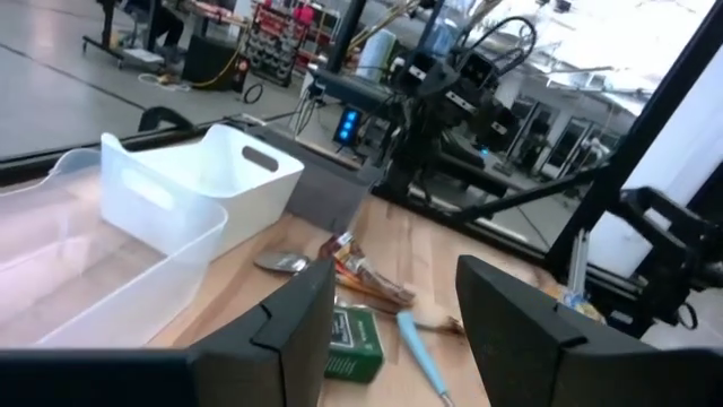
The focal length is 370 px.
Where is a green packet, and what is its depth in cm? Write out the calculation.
Position in the image: (353, 341)
Edge pixels: (352, 381), (362, 307)
Size in pixels = sqrt((362 - 352)^2 + (381 - 307)^2) = 75 px
Actual size: about 6.5 cm
Distance from the camera = focal length * actual size / size in pixels = 370 * 6.5 / 75 = 32.1 cm
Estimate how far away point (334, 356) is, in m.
0.283
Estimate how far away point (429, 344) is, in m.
0.385
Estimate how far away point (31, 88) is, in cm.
272.0
